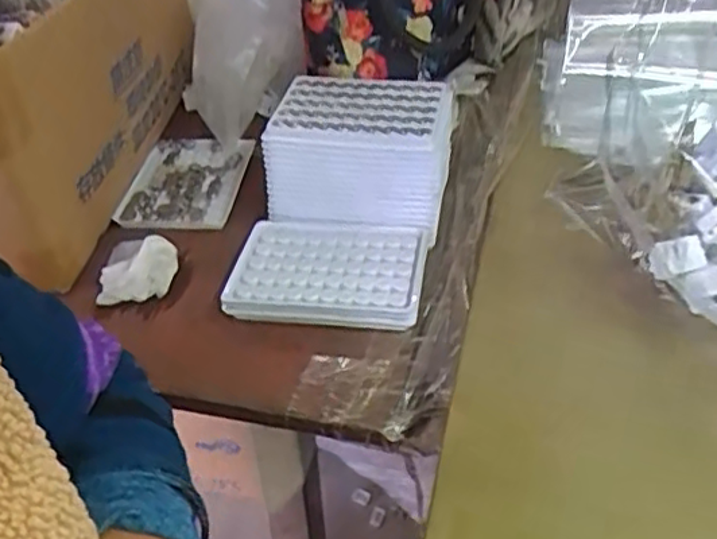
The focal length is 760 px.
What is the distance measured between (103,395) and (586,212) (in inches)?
12.78

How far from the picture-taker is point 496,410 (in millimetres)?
396

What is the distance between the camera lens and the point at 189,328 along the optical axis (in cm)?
51.6

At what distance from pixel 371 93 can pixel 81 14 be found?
228 mm

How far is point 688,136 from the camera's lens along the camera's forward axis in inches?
18.62

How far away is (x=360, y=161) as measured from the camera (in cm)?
53.9

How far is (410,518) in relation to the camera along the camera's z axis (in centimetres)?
117.6

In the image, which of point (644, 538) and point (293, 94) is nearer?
point (644, 538)

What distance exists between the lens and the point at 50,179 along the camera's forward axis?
0.517m

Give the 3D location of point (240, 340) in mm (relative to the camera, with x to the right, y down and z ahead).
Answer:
(-79, 47, 509)

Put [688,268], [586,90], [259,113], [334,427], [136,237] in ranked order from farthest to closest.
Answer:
[259,113] > [586,90] > [136,237] > [334,427] > [688,268]

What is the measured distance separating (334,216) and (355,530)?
78.2 cm

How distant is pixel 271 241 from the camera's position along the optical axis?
1.828 ft

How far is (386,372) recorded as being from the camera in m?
0.474

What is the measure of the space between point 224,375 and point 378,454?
0.662m

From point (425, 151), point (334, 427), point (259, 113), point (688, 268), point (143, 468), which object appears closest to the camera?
point (143, 468)

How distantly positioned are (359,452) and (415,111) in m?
0.684

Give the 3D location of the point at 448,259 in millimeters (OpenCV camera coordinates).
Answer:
(63, -7, 536)

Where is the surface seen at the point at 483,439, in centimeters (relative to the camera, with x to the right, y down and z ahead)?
(6.2, 8.4, 37.7)

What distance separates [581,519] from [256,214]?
334mm

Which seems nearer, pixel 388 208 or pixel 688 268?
pixel 688 268

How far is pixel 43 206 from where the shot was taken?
517 mm

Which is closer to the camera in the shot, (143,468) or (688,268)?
(143,468)
